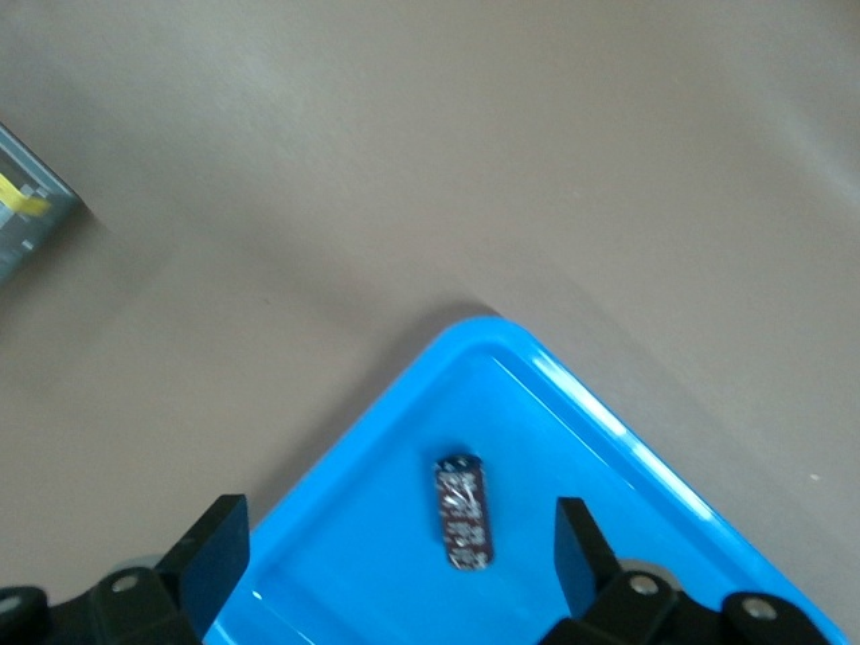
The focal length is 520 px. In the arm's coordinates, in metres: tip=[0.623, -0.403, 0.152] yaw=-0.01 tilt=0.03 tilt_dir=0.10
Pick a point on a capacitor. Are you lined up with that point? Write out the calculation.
Capacitor: at (462, 512)
Where the gripper would land: (409, 411)
Gap right in the picture ~ 0.030 m
Gap up in the picture ~ -0.054 m
Picture right, in the arm's axes = (cos(yaw), sin(yaw)) = (cos(-0.01), sin(-0.01)) = (1.000, -0.010)
Picture up, in the arm's axes = (-sin(yaw), cos(yaw)) = (0.010, 1.000)
Move = gap right * picture right + gap up * picture up = 0.030 * (1.000, -0.010) + (-0.054) * (0.010, 1.000) = (0.029, -0.054) m
Target = tip + move = (0.623, -0.403) + (0.029, -0.054) = (0.652, -0.457) m
Length of the move = sqrt(0.029**2 + (-0.054)**2) = 0.061 m
Lined up (within 0.02 m)? 0.061 >= 0.02, so no
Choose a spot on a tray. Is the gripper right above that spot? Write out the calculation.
Tray: at (565, 403)
Where the gripper would land: (409, 411)
Gap right in the picture ~ 0.087 m
Gap up in the picture ~ 0.008 m
Picture right, in the arm's axes = (cos(yaw), sin(yaw)) = (cos(-0.01), sin(-0.01)) = (1.000, -0.010)
Picture up, in the arm's axes = (-sin(yaw), cos(yaw)) = (0.010, 1.000)
Move = gap right * picture right + gap up * picture up = 0.087 * (1.000, -0.010) + 0.008 * (0.010, 1.000) = (0.087, 0.007) m
Target = tip + move = (0.623, -0.403) + (0.087, 0.007) = (0.710, -0.396) m
Length of the move = sqrt(0.087**2 + 0.007**2) = 0.087 m
Lined up (within 0.02 m)? 0.087 >= 0.02, so no
